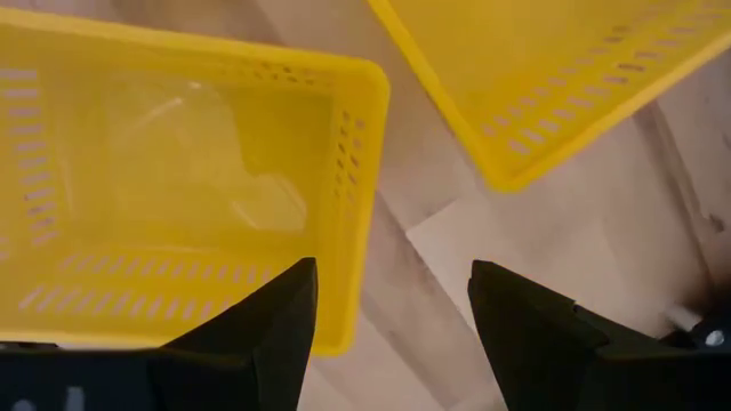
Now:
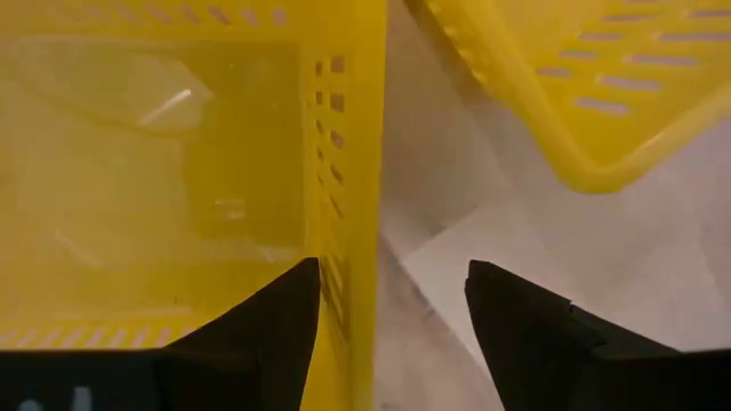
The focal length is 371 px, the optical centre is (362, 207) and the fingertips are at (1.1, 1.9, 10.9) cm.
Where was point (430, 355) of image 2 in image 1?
[424, 299]
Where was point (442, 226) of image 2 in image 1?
[432, 211]
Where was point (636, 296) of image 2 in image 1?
[561, 265]
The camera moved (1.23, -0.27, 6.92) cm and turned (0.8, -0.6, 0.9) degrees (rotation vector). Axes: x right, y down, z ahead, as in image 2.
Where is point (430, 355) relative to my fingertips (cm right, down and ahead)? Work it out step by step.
In image 1: (424, 299)
Lens distortion: small
Corrected for the turn = (424, 299) rotated by (-0.8, 0.6, -0.9) degrees = (430, 304)
Shift in y = 304 - 355 = -51 px
Pixels from centre = 304 - 207 = 97 px
Depth = (focal length * move down - pixels from centre * move ahead) / shift = (371 * (-0.27) - 97 * 6.92) / (-51) = (-100.17 - 671.24) / (-51) = -771.41 / (-51) = 15.1 cm
Right of the camera = (x - centre x) * depth / focal length = (430 - 362) * 15.1 / 371 = 2.8 cm
Down from the camera = (y - centre y) * depth / focal length = (355 - 207) * 15.1 / 371 = 6.0 cm
From the fingertips = (right, down, depth) - fingertips = (2.8, 6.0, 15.1) - (1.1, 1.9, 10.9) = (1.7, 4.1, 4.2) cm
Would closing now pinch that exact spot? no
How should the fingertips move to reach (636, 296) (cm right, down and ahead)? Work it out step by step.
In image 1: (561, 265)
Lens distortion: small
Corrected for the turn = (561, 265) rotated by (-0.8, 0.6, -0.9) degrees = (567, 267)
Shift in x = 567 - 636 = -69 px
Pixels from centre = 567 - 362 = 205 px
Depth = (focal length * move right - pixels from centre * move ahead) / shift = (371 * 1.23 - 205 * 6.92) / (-69) = (456.33 - 1418.6) / (-69) = -962.27 / (-69) = 13.9 cm
Right of the camera: about 10.4 cm
Down from the camera: about 3.4 cm
From the fingertips = (right, down, depth) - fingertips = (10.4, 3.4, 13.9) - (1.1, 1.9, 10.9) = (9.3, 1.5, 3.0) cm
Would closing now pinch that exact spot? no
